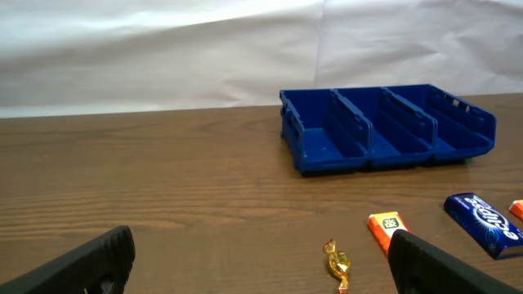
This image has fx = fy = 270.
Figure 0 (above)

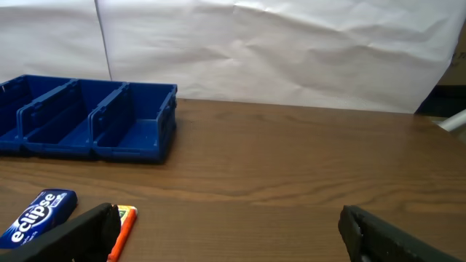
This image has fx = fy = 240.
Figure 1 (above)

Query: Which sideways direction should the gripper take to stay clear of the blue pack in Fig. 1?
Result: right
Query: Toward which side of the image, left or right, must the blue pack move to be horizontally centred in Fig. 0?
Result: left
